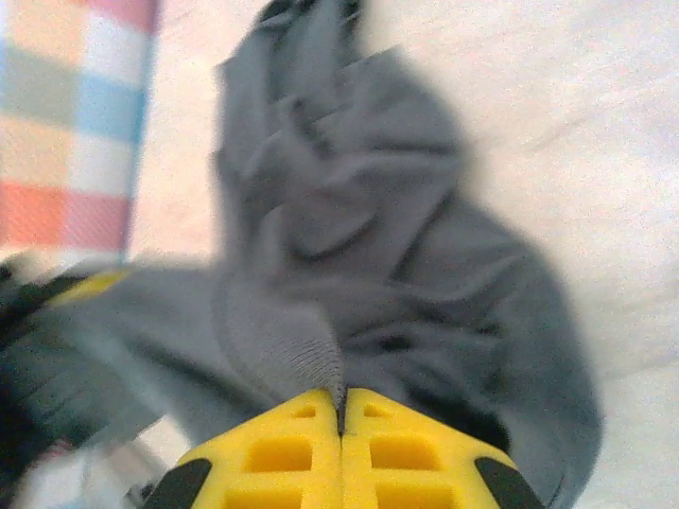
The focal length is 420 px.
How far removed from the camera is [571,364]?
24.3 centimetres

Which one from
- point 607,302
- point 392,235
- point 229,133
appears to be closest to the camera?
point 607,302

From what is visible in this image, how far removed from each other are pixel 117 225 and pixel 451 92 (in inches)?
22.57

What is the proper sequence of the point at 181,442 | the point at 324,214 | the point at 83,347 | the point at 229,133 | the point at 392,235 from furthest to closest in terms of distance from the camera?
the point at 181,442 → the point at 229,133 → the point at 324,214 → the point at 392,235 → the point at 83,347

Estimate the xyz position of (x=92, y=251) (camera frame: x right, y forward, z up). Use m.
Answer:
(-0.378, 0.648, 0.006)

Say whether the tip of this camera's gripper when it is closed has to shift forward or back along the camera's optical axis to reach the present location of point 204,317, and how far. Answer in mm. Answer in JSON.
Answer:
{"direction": "forward", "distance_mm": 71}

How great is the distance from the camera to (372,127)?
32.6cm

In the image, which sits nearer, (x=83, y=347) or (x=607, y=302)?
(x=83, y=347)

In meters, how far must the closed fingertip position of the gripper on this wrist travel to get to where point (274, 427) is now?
0.02

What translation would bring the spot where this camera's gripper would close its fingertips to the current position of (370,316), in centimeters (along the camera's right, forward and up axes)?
(2.6, 22.0, -1.0)

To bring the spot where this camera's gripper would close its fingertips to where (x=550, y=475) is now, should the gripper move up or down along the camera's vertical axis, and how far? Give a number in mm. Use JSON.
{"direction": "down", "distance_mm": 86}

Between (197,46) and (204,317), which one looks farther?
(197,46)

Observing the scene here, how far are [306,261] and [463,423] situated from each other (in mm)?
175

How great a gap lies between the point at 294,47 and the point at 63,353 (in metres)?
0.34

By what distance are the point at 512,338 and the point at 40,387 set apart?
0.24 metres

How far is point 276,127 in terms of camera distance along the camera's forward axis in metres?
0.39

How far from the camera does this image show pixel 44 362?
0.478 feet

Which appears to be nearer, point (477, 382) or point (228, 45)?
point (477, 382)

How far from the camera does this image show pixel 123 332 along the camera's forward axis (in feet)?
0.50

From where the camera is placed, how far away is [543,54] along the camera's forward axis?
0.866 ft

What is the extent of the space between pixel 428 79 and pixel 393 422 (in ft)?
0.98

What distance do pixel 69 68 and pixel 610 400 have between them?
0.72 m

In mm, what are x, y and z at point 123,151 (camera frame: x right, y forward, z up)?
(-334, 656, 166)

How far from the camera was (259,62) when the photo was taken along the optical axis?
405mm

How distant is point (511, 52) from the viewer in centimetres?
27.7

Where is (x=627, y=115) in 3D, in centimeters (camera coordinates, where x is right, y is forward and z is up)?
(16.6, 23.4, 8.0)

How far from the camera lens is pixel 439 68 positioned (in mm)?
310
